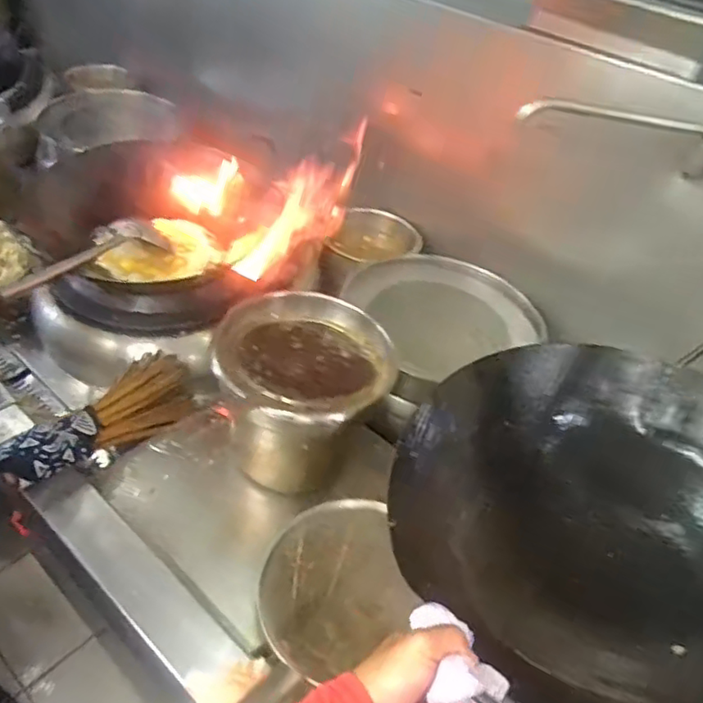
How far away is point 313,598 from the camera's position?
0.760 metres

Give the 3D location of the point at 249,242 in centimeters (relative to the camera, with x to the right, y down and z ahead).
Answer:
(-18.6, -19.4, 111.9)

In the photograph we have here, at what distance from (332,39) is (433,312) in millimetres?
1094

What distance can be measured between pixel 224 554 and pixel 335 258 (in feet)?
2.142

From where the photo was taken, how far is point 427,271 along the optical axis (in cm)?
108.5

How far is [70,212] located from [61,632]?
1088 millimetres

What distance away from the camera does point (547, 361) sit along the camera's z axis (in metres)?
0.746

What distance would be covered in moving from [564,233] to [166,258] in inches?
27.50

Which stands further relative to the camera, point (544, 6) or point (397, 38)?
point (397, 38)

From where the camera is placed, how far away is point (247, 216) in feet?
4.061

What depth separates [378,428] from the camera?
0.842m

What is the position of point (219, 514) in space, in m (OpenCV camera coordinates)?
(-0.188, 0.231, 0.846)

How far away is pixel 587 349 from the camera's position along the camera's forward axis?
75.8cm

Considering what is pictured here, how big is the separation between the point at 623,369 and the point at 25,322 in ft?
3.218

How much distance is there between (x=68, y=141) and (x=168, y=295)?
71.7 centimetres

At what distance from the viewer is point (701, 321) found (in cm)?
105.1

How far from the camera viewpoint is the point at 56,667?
139.3cm

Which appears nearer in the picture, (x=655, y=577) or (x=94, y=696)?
(x=655, y=577)

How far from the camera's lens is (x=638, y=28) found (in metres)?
0.948

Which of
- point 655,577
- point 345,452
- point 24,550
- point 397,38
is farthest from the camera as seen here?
point 397,38

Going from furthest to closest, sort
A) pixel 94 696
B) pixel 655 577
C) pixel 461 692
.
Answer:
pixel 94 696 → pixel 655 577 → pixel 461 692

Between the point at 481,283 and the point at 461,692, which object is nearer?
the point at 461,692

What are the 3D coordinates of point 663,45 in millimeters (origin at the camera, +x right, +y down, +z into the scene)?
(416, -410, 943)
